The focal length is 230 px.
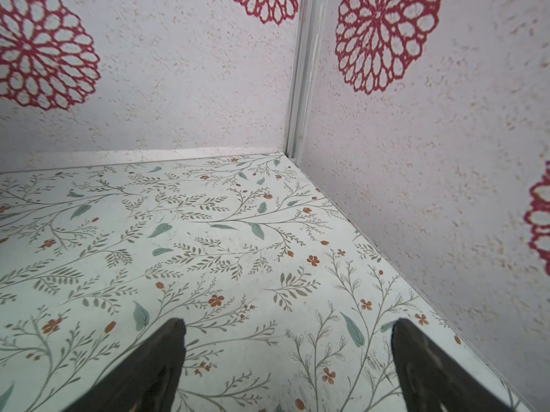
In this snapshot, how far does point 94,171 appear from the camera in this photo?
42.0cm

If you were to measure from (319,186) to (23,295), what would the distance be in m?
0.483

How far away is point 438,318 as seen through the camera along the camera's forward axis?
250mm

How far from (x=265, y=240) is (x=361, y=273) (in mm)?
134

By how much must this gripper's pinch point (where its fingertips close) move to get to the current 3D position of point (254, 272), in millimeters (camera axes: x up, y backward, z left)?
(-26, -188, 29)

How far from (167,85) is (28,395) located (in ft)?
1.454

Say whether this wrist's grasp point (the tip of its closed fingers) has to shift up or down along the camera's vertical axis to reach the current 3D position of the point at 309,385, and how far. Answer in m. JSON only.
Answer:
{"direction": "down", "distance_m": 0.094}

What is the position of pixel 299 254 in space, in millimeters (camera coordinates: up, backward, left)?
(-61, -312, -35)

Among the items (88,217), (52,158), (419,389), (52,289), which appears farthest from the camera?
(52,158)

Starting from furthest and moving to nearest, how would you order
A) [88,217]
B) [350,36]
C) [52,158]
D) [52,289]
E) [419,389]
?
1. [52,158]
2. [350,36]
3. [88,217]
4. [52,289]
5. [419,389]

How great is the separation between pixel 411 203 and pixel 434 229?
46 mm

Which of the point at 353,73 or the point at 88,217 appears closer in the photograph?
the point at 88,217

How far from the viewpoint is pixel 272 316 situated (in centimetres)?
24.1

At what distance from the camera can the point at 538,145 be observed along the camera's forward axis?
0.652ft

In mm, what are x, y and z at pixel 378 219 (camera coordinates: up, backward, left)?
(-23, -393, -182)

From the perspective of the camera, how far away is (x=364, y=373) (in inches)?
8.10

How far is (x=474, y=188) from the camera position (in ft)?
0.826

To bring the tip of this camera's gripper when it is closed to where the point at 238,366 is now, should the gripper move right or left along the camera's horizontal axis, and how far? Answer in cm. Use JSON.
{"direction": "left", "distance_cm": 3.6}

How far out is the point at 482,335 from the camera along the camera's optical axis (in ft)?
0.857

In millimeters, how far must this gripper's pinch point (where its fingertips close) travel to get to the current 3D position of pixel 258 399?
134

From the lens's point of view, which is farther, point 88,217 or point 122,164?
point 122,164

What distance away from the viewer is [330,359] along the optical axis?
213mm

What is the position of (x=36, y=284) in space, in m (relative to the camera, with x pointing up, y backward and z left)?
(-0.073, -0.249, 0.237)

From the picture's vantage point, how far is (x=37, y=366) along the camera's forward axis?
19.5 cm

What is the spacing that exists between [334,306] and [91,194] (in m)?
0.386

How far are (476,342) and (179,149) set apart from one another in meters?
0.591

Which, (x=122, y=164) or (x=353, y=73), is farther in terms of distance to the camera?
(x=122, y=164)
